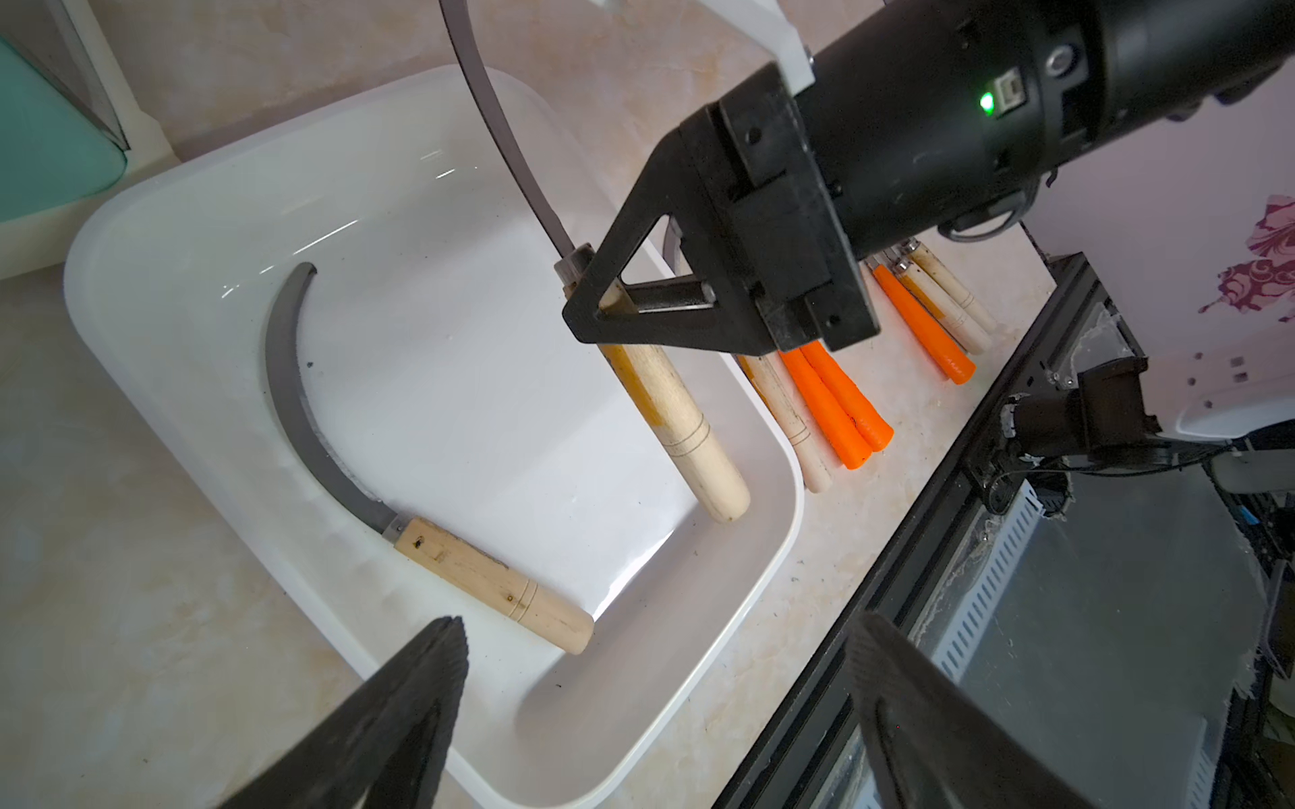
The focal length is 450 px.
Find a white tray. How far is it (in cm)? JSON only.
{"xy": [479, 416], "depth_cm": 30.1}
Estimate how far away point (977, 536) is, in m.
0.452
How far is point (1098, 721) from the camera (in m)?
0.472
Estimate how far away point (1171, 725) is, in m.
0.516
